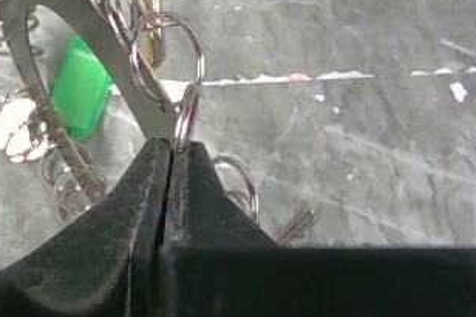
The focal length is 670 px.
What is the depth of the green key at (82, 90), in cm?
27.5
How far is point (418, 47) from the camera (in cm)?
29.2
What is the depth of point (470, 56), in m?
0.292
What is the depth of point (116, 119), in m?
0.286
